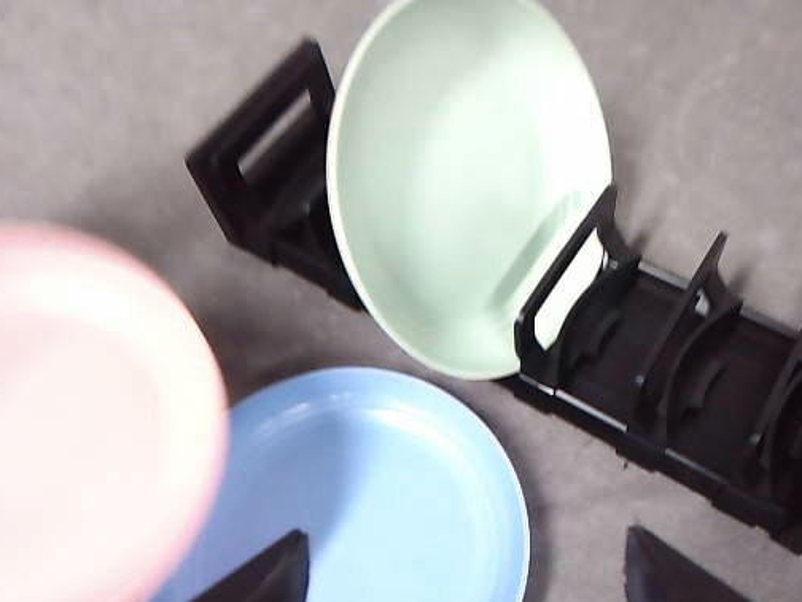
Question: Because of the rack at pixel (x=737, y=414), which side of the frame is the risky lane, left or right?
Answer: right

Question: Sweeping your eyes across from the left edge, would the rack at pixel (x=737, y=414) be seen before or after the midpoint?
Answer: after

